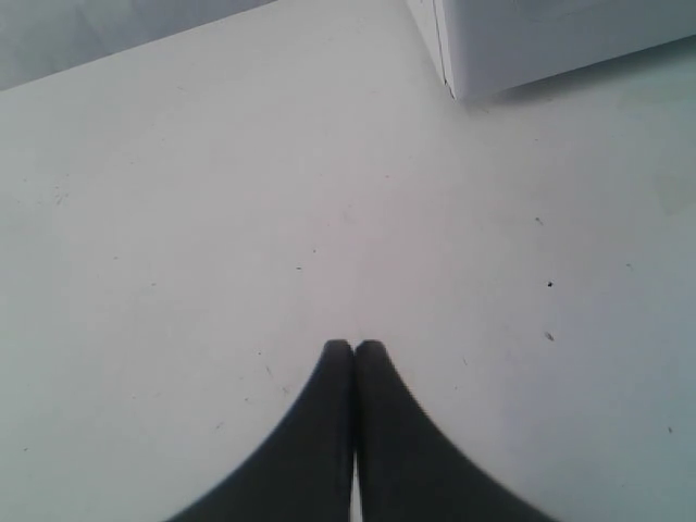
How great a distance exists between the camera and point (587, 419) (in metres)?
0.232

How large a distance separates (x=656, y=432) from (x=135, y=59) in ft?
2.093

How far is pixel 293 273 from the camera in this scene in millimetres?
350

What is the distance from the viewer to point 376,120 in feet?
1.484

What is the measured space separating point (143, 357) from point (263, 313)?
7.8 centimetres

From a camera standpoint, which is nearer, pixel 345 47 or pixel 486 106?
pixel 486 106

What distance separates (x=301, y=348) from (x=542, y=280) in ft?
0.456

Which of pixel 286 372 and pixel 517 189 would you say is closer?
pixel 286 372

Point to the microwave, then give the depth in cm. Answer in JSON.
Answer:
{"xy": [544, 45], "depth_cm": 38.6}

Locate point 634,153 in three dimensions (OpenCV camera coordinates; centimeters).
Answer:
(18.8, -5.4, 35.3)

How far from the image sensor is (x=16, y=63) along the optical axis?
73.4 cm

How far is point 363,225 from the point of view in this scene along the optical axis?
14.48 inches

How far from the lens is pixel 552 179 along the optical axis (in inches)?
13.91

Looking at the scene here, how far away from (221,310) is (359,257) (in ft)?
0.310

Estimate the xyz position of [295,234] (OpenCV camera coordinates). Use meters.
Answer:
(-0.036, -0.002, 0.378)

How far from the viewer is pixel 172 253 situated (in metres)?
0.394

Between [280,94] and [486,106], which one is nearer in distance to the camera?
[486,106]

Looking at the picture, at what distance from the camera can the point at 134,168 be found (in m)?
0.490
